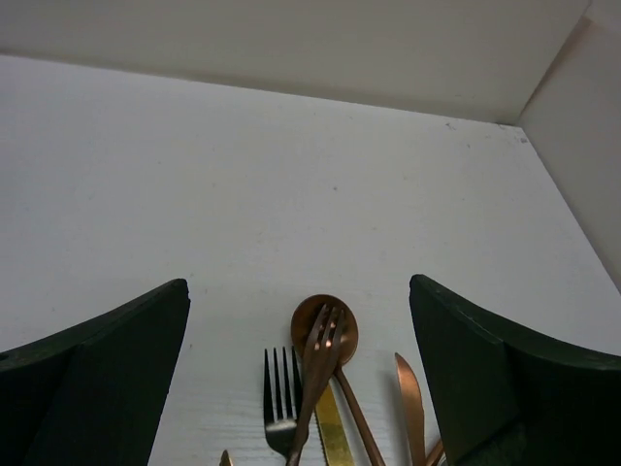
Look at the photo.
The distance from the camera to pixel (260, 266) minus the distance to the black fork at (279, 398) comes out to three inches.
